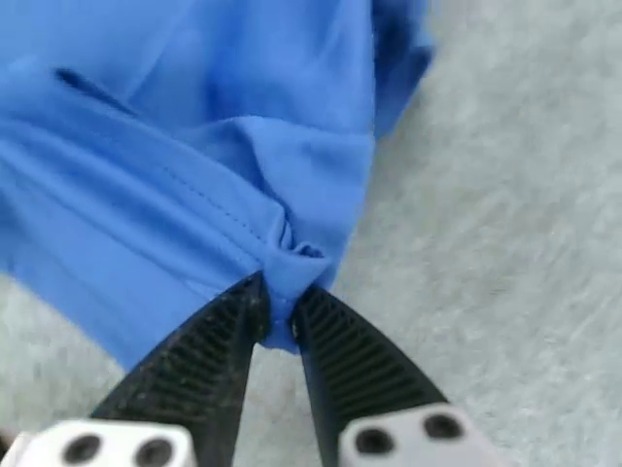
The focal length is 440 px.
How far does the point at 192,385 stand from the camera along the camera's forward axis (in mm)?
90

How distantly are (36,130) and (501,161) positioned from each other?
210mm

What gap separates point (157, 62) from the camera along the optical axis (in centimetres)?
18.1

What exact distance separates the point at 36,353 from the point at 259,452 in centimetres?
12.3

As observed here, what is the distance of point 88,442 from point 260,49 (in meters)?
0.152

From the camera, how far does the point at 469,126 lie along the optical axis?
0.217 m

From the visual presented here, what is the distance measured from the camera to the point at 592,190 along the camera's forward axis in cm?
23.9

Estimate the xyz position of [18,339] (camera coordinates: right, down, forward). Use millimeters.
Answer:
(-129, 50, 200)

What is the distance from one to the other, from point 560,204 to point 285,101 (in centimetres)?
16.1

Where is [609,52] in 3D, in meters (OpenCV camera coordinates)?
(0.154, -0.089, 0.222)

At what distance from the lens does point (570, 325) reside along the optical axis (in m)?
0.259

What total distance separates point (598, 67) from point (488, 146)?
0.227ft

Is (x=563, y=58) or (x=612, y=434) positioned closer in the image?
(x=563, y=58)

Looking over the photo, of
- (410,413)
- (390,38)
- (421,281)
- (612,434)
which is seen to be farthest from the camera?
(612,434)

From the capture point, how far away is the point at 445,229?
0.228 meters

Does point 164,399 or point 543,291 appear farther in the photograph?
point 543,291

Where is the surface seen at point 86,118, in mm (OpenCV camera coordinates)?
(-84, -42, 171)

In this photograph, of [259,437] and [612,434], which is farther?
[612,434]

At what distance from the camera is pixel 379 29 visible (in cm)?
19.1

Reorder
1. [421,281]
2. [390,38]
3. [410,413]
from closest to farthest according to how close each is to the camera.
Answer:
[410,413]
[390,38]
[421,281]

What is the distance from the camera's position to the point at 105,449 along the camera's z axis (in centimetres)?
7.1

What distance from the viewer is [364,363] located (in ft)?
0.317

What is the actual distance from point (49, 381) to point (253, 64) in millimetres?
172
